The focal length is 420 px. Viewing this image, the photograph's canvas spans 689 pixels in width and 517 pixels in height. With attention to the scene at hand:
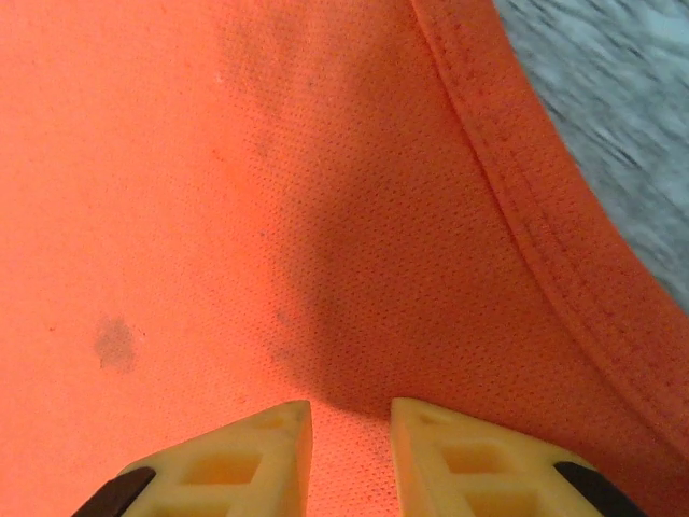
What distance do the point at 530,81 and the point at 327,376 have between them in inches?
3.00

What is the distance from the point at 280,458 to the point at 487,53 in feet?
0.263

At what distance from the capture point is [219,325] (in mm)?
116

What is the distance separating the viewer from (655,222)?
0.071m

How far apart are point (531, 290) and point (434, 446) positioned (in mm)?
33

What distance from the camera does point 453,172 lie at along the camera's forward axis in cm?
8.2

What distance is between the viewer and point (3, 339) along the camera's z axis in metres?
0.157

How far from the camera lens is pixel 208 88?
105 mm

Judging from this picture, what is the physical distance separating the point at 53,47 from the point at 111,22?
2.6 centimetres

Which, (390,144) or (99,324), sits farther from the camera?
(99,324)

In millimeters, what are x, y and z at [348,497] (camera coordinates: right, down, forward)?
(0, 57, 100)

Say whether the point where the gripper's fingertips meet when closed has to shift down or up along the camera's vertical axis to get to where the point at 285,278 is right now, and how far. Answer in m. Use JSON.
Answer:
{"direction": "up", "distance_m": 0.031}

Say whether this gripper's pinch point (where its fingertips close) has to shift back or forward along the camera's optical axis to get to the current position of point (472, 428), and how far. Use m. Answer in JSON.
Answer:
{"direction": "back", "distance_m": 0.019}

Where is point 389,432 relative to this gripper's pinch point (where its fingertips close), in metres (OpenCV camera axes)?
(0.008, 0.004, 0.001)

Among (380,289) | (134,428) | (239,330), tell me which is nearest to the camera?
(380,289)

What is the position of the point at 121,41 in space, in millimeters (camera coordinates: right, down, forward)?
(-63, -60, 115)

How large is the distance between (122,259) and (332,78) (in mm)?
86

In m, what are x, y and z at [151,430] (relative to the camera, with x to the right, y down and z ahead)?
(-0.062, 0.054, 0.131)

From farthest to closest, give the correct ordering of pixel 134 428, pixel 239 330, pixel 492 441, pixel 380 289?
pixel 134 428, pixel 239 330, pixel 380 289, pixel 492 441

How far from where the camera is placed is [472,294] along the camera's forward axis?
83mm

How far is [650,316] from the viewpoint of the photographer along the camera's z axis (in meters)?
0.072

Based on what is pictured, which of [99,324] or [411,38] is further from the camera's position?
[99,324]

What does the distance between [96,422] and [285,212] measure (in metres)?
0.106

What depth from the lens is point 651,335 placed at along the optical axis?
0.072 metres

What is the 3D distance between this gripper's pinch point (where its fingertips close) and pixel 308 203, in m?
0.050

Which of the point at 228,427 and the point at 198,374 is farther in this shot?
the point at 198,374

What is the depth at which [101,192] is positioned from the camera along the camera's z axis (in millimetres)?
128
